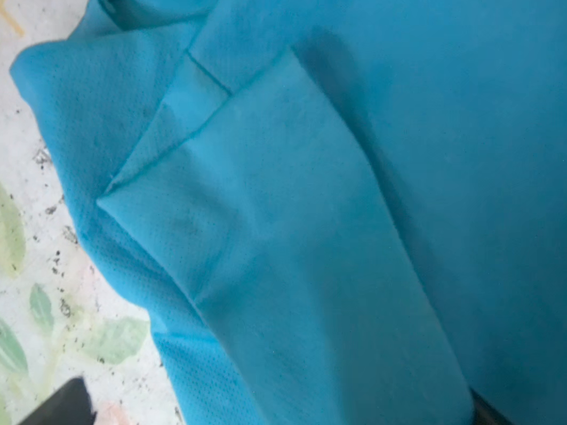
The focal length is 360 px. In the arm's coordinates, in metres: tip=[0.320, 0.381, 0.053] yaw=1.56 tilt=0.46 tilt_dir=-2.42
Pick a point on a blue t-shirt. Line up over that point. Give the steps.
Blue t-shirt: pixel (482, 133)
Spot straight below the gripper: (291, 328)
Gap right in the image: about 0.052 m
Gap up in the image: about 0.065 m
Image right, in the arm's axes = (cos(yaw), sin(yaw)) = (cos(1.56), sin(1.56)) = (0.011, 1.000)
Image up, in the arm's axes = (-sin(yaw), cos(yaw)) = (-1.000, 0.011)
Move = gap right * image right + gap up * image up = 0.052 * (0.011, 1.000) + 0.065 * (-1.000, 0.011) = (-0.064, 0.053) m
Goal = tip + move = (0.320, 0.381) + (-0.064, 0.053) = (0.256, 0.434) m
Distance to move = sqrt((-0.064)^2 + 0.053^2) = 0.083 m
Lined up before moving (within 0.02 m)? 0.083 >= 0.02, so no
